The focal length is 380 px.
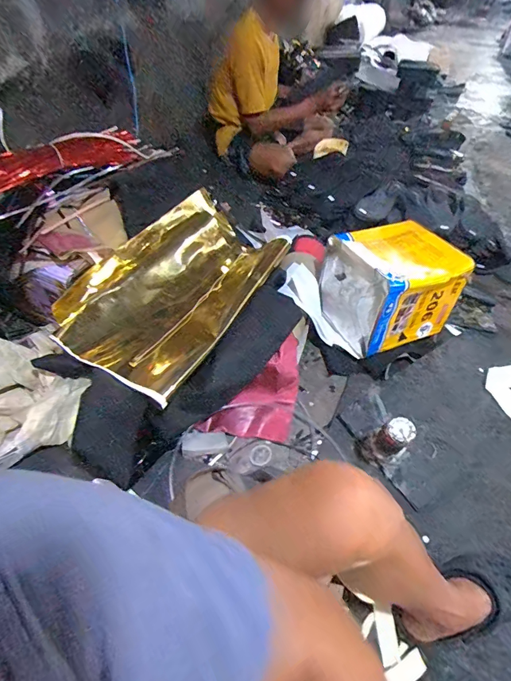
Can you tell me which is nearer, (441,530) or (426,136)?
(441,530)

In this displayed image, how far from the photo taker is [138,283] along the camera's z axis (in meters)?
0.89

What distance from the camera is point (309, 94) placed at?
5.708ft

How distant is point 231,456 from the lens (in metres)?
0.82

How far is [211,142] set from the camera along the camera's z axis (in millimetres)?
1494

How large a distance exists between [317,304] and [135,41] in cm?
67.8

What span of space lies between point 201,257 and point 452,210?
919 millimetres

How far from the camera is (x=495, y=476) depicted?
81.1cm

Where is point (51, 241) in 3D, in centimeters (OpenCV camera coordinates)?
(-44.0, -21.4, 83.1)

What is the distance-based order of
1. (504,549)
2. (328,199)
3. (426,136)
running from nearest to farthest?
1. (504,549)
2. (328,199)
3. (426,136)

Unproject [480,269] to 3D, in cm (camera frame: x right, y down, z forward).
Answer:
(72.0, -22.7, 123.2)

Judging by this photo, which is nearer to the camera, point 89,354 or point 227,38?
point 89,354

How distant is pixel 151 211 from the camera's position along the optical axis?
1027 millimetres

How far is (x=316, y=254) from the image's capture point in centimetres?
116.2

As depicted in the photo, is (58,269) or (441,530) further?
(58,269)

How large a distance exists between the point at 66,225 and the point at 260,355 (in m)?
0.52

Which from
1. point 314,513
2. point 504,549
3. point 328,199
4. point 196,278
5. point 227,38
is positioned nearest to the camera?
point 314,513

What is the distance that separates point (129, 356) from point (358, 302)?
55.0cm

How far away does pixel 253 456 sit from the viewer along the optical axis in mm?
809

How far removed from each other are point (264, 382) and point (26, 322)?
596 millimetres

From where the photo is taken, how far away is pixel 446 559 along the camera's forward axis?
70.4cm

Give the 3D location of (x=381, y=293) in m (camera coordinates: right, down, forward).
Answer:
(0.281, -0.106, 0.858)

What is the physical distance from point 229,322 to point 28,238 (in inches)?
17.36
